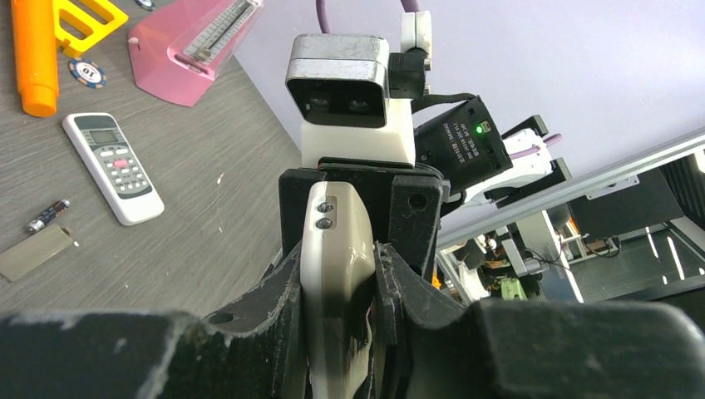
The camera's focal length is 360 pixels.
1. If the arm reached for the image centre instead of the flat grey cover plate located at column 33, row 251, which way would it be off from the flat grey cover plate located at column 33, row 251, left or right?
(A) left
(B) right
(B)
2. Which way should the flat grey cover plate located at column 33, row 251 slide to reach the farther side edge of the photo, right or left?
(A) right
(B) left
(A)
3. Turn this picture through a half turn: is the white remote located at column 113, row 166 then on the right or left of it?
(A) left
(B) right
(B)
